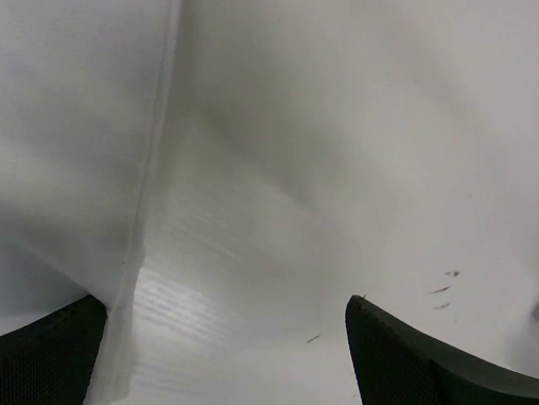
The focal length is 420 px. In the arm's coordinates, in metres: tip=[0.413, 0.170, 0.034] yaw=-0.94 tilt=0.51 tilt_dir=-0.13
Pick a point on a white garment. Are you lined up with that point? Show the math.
White garment: at (29, 101)
Where the gripper would land: (206, 273)
Offset right in the picture ≈ -0.049 m
Offset up in the picture ≈ 0.070 m
Picture right, in the arm's axes = (cos(yaw), sin(yaw)) = (cos(-0.94), sin(-0.94)) = (0.590, -0.808)
Picture up, in the arm's axes = (-sin(yaw), cos(yaw)) = (0.808, 0.590)
Move = offset right * picture right + offset up * picture up = -0.049 * (0.590, -0.808) + 0.070 * (0.808, 0.590) = (0.028, 0.081) m
Goal = tip + move = (0.413, 0.170) + (0.028, 0.081) = (0.441, 0.251) m
Length of the move = sqrt(0.028^2 + 0.081^2) = 0.086 m
Lined up (within 0.02 m)? 0.086 >= 0.02, so no
